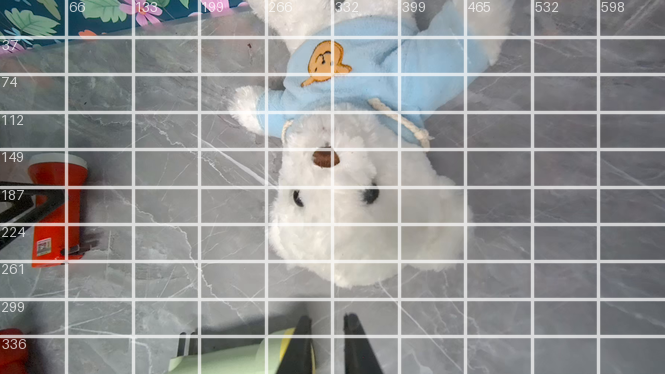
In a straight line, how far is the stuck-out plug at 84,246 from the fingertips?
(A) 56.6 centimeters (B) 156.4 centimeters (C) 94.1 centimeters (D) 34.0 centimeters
D
